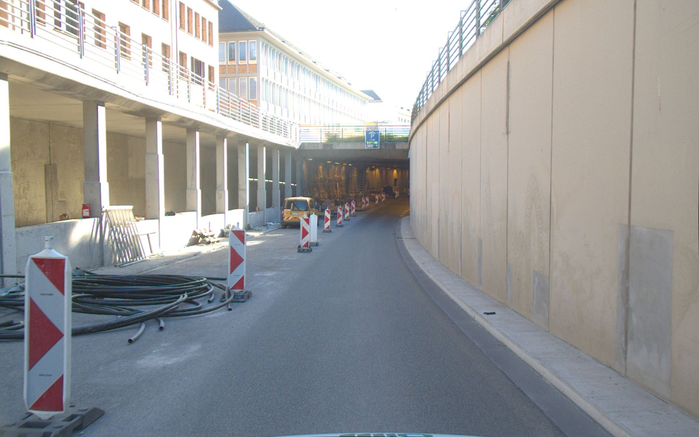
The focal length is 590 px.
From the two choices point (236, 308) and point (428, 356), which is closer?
point (428, 356)

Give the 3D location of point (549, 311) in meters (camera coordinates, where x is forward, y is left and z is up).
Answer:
(7.42, -2.46, -1.17)

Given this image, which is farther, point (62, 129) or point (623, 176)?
point (62, 129)

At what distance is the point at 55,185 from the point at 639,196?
21234 mm

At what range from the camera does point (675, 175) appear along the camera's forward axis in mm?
4570

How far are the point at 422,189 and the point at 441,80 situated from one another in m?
6.48

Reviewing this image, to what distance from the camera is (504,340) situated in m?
7.28

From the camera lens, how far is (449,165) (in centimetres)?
1535

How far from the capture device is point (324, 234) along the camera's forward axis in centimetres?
2983

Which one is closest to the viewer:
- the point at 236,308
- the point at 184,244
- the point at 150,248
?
the point at 236,308

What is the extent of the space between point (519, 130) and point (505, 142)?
78 cm

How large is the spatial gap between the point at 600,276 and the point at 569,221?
962 millimetres

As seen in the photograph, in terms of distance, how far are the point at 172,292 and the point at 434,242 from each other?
1062 centimetres

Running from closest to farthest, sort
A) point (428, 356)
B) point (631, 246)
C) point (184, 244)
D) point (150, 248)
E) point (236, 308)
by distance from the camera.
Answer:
point (631, 246), point (428, 356), point (236, 308), point (150, 248), point (184, 244)

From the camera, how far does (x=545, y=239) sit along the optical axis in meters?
7.51

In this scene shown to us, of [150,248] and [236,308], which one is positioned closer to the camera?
[236,308]

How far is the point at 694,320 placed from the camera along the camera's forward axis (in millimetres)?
4309

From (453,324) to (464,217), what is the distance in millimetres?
5047

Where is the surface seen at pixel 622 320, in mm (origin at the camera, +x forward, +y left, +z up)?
(5475, -2487, -937)

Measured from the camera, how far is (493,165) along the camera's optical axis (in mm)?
10277

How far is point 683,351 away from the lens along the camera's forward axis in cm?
449

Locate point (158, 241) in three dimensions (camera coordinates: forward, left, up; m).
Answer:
(18.63, 6.22, -0.82)

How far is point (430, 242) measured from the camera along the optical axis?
794 inches
